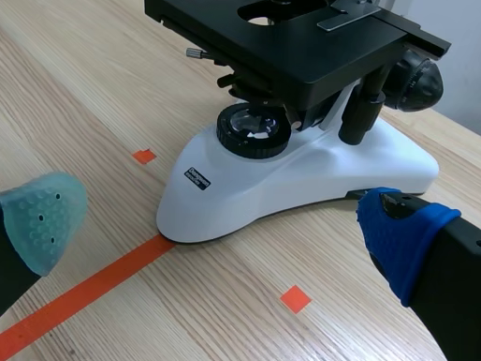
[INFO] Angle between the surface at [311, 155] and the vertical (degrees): 64
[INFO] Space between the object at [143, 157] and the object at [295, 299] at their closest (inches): 7.6
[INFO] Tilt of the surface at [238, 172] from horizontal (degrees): 29
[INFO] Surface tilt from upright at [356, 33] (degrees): 87
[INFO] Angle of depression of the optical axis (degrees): 46
